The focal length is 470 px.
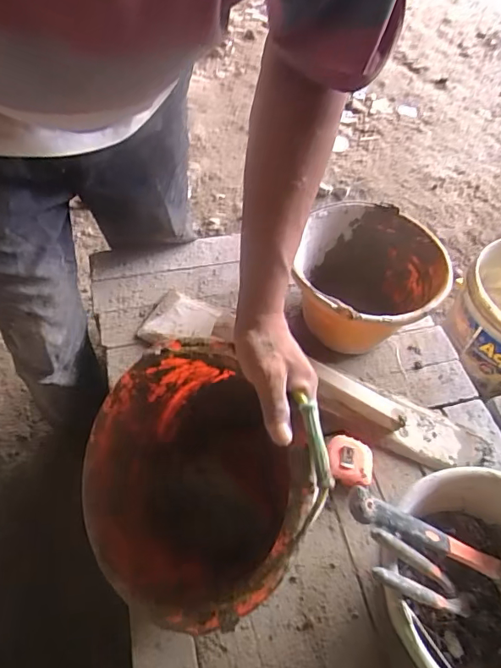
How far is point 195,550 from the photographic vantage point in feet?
1.754

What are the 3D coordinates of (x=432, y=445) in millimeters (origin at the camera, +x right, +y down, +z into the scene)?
(275, 169, 712)

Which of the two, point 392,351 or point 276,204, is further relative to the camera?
point 392,351

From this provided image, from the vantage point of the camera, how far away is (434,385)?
2.589ft

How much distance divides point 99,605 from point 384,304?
0.802 m

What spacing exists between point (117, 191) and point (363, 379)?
477mm

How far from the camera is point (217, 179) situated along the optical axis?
63.97 inches

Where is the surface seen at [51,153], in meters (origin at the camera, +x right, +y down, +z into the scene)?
(-0.222, -0.201, 0.523)

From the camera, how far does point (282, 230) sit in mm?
446

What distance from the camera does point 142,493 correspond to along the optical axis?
1.903ft

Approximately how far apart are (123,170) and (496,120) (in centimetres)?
202.5

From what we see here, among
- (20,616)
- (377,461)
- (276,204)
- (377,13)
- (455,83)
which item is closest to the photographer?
(377,13)

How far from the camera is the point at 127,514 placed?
0.567 m

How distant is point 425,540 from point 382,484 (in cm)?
17.9

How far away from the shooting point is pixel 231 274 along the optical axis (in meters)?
0.885

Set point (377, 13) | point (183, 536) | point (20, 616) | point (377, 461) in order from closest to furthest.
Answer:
point (377, 13), point (183, 536), point (377, 461), point (20, 616)

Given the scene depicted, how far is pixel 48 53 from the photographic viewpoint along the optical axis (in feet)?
0.845

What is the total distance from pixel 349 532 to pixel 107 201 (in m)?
0.573

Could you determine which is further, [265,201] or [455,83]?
[455,83]

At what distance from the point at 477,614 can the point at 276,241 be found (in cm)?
49.2

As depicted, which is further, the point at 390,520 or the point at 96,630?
the point at 96,630

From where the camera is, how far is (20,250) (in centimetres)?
59.3

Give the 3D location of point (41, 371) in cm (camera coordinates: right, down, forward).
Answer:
(-32.0, 5.8, 72.3)
